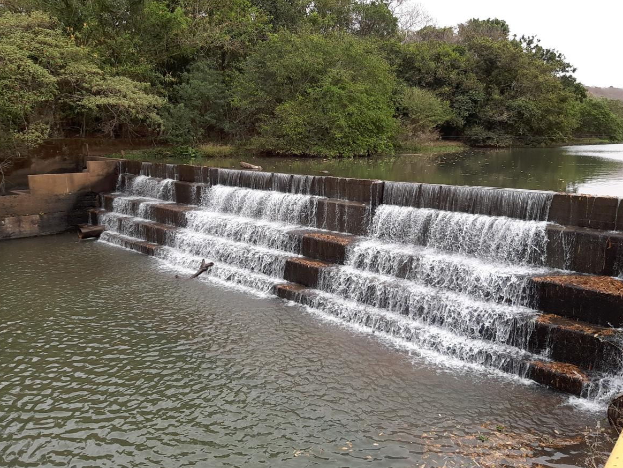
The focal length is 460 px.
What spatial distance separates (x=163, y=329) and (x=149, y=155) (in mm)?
15504

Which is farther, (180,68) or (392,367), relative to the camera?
(180,68)

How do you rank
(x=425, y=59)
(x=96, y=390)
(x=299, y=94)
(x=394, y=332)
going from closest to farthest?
(x=96, y=390), (x=394, y=332), (x=299, y=94), (x=425, y=59)

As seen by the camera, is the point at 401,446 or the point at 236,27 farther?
the point at 236,27

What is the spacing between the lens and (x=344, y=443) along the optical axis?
16.6ft

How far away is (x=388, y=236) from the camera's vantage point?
33.7ft

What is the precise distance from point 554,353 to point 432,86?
27.0 metres

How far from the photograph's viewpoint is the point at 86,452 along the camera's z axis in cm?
501

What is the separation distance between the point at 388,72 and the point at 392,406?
75.1ft

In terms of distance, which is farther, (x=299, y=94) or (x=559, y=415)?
(x=299, y=94)

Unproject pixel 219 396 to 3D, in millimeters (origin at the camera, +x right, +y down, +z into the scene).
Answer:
(-1182, 2089, 5976)

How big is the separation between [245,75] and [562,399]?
20.7m

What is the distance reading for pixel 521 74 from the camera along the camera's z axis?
97.8 ft

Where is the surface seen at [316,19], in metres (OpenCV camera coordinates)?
(0.32, -13.35, 28.76)

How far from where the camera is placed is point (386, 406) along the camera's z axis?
5.70 meters

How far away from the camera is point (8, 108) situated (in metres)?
14.6

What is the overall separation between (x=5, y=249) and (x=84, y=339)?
7742mm

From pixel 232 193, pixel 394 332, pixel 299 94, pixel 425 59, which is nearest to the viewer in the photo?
pixel 394 332

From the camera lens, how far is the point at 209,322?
8159 mm

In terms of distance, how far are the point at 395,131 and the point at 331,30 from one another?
633cm

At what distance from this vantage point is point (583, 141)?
117 ft

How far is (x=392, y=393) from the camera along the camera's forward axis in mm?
5985

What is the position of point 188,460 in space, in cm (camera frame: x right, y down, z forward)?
(-130, 238, 488)
